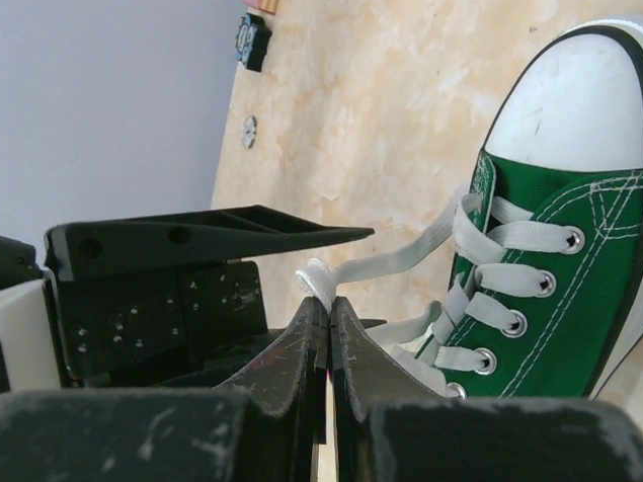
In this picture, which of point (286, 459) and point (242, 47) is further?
point (242, 47)

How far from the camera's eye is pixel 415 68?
11.20 inches

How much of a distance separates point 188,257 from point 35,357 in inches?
2.56

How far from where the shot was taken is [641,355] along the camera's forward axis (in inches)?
6.37

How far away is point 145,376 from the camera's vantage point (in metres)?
0.184

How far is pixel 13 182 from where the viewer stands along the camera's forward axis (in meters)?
0.599

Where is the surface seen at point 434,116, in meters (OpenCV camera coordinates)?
(0.070, -0.076, 0.267)

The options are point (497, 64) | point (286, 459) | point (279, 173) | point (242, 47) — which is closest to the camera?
point (286, 459)

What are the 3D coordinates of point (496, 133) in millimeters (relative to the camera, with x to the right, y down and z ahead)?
(74, -46, 182)

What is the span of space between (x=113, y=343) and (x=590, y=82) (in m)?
0.199

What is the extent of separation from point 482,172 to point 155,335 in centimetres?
15.5

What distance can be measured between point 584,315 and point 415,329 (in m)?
0.071

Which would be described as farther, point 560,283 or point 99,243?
point 99,243

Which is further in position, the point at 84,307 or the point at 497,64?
the point at 497,64

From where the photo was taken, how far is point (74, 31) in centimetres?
55.2

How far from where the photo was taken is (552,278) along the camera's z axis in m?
0.144

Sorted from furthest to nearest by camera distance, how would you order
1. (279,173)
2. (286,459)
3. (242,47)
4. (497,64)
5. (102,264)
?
(242,47), (279,173), (497,64), (102,264), (286,459)

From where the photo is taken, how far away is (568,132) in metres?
0.147

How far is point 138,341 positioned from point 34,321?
0.037m

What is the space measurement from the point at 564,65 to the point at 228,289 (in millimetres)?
171

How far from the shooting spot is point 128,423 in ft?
0.107

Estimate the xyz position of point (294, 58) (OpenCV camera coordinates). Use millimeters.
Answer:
(-27, -185, 444)

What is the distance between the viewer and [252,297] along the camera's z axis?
9.00 inches
